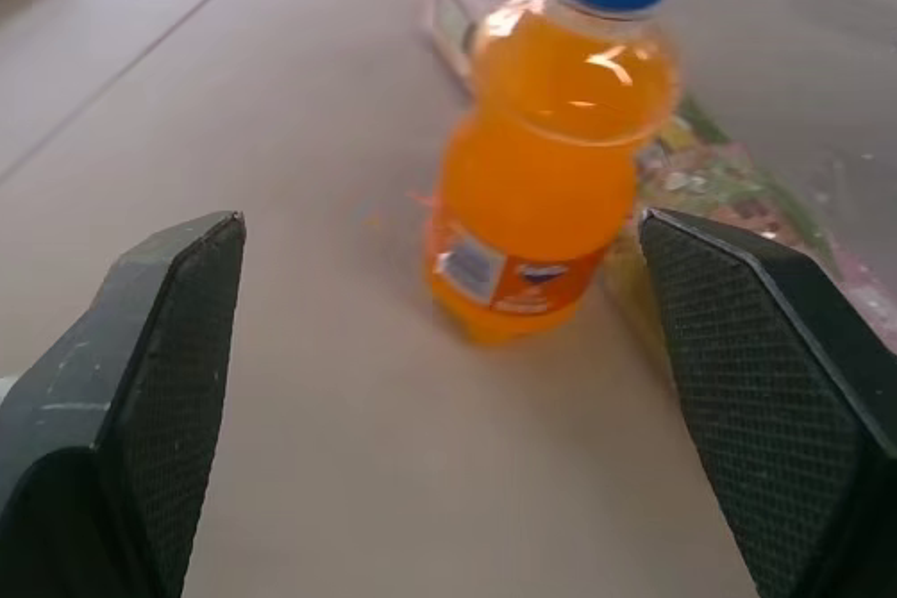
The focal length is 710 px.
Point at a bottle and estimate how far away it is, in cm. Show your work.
Position in the image: (576, 66)
Edges: (475, 97), (642, 143)
Size in pixels = √((642 − 475)² + (143 − 97)²) = 173 px
Real size ≈ 4.4 cm
Distance = focal length × real size ÷ size in pixels = 710 × 4.4 ÷ 173 = 18.1 cm
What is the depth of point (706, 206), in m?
0.23
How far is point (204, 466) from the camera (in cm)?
8.0
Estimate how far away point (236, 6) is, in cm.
35.6
